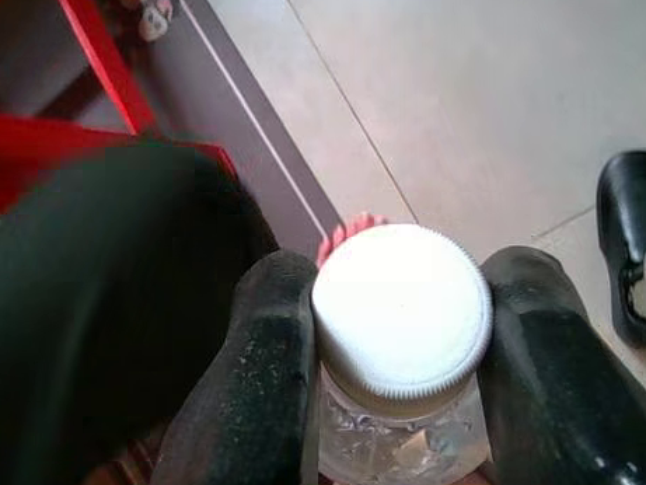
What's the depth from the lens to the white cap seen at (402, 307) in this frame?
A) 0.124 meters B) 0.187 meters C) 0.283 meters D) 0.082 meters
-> D
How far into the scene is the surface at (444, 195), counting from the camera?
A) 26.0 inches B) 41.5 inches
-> A
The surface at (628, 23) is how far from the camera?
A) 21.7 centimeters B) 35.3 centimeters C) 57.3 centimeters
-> C
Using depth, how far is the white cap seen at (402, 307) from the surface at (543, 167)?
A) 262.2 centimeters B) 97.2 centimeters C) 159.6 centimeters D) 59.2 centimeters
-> D
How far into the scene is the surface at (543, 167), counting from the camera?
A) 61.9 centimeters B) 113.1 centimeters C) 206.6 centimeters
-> A
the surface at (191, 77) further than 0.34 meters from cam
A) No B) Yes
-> B
